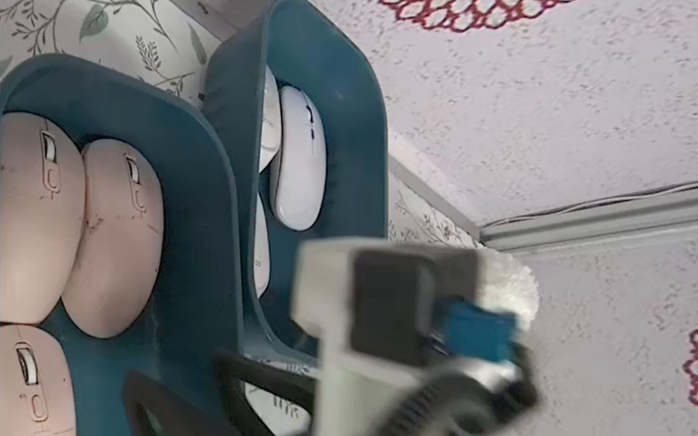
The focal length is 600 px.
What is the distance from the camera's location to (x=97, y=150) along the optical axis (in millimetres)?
328

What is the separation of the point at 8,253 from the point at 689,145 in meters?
0.703

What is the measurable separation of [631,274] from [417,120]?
1.150 ft

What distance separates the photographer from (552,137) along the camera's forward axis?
0.739m

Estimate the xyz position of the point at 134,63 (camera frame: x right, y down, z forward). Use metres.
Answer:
(-0.143, -0.101, 0.397)

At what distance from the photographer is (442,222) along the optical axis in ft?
2.580

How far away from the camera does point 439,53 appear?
1.991 ft

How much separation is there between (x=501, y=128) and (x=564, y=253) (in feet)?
0.858

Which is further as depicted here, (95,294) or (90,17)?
(90,17)

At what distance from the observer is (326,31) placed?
49.4 centimetres

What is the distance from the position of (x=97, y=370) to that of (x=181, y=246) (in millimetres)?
93

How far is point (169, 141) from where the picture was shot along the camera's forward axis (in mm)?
350

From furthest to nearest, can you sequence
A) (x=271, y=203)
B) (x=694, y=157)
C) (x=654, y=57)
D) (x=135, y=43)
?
(x=694, y=157)
(x=654, y=57)
(x=271, y=203)
(x=135, y=43)

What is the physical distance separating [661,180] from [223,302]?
62.6 cm

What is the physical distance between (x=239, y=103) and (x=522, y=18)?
10.66 inches

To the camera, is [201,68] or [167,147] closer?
[167,147]

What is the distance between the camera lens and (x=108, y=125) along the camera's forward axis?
32.6cm

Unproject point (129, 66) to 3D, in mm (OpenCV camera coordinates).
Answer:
(-145, -98, 392)

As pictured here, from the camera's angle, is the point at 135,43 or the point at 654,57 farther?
the point at 654,57

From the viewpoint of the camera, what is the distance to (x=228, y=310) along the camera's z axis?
1.161ft

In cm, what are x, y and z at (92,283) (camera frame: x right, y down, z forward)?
(-14.0, 3.3, 31.1)

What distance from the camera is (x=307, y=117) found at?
529 millimetres

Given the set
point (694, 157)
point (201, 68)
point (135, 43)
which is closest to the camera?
point (135, 43)
